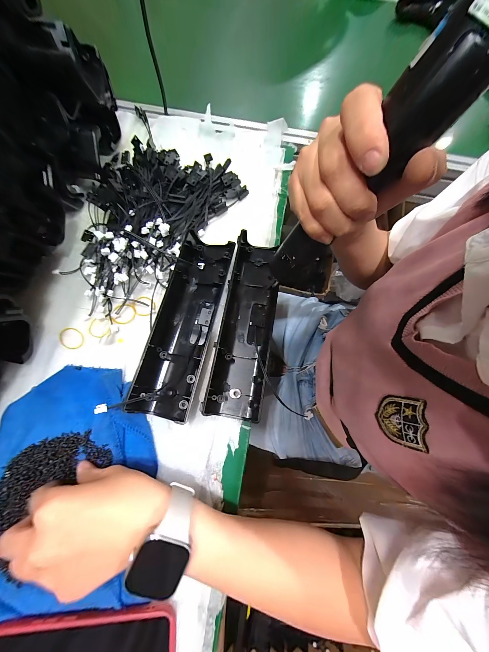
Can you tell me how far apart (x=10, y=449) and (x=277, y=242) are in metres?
0.430

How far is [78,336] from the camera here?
0.942ft

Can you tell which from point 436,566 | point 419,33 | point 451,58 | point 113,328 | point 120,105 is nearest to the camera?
point 451,58

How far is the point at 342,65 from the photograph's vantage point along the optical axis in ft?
1.944

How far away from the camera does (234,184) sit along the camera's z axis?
36.7 centimetres

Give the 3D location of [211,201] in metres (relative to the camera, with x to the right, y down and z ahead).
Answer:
(-0.053, -0.198, 0.351)

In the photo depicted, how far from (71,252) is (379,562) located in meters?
0.509

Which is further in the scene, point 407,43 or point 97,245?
point 407,43

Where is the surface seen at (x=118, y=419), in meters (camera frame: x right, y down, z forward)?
(-0.144, 0.106, 0.251)

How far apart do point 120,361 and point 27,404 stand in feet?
0.341

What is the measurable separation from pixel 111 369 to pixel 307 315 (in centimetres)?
41.6

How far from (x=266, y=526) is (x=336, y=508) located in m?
0.431

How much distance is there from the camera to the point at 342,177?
0.447 ft

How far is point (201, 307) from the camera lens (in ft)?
1.005

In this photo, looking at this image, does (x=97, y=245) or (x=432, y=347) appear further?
(x=97, y=245)

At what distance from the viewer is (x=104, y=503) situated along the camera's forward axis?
0.174 metres

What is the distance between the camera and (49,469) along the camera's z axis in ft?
0.763

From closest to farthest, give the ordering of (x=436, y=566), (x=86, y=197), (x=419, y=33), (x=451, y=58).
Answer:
(x=451, y=58) → (x=436, y=566) → (x=86, y=197) → (x=419, y=33)

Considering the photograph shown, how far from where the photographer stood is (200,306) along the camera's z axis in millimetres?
307

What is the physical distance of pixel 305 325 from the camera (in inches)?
20.33

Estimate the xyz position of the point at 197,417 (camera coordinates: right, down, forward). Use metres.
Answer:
(-0.057, 0.111, 0.269)

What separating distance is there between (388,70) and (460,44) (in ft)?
2.885

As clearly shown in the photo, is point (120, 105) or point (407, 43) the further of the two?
point (407, 43)
